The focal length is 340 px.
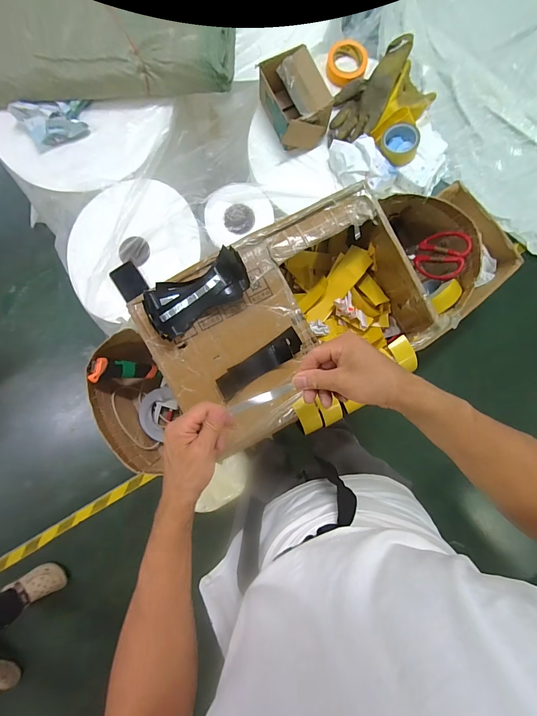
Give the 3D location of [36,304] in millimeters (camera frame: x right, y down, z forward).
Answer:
(-986, -229, 1426)

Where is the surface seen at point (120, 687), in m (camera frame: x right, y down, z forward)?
(-0.148, 0.329, 0.334)

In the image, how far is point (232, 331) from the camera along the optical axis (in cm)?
57.3

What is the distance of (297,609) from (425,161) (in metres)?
1.000

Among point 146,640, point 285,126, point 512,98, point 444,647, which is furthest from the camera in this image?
point 512,98

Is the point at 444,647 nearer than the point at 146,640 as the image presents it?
Yes

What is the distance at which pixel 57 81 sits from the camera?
86.5 cm

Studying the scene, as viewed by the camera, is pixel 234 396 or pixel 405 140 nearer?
pixel 234 396

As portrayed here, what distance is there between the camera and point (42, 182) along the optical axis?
35.17 inches

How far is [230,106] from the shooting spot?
0.964 metres

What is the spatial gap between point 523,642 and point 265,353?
1.388 feet

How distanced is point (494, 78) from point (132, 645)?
6.913ft

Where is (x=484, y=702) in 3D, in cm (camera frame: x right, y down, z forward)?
(11.2, 17.8, 17.3)

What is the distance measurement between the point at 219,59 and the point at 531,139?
1371mm

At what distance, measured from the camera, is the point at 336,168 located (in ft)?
2.909

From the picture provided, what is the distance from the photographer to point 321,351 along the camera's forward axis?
1.385 feet

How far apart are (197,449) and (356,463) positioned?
15.93 inches

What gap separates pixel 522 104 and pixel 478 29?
40.0 centimetres

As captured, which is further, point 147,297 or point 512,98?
point 512,98

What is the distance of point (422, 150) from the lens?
870 mm

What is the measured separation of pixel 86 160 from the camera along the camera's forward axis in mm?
911

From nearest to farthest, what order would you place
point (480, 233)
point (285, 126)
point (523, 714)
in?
1. point (523, 714)
2. point (285, 126)
3. point (480, 233)

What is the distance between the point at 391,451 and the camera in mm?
1421
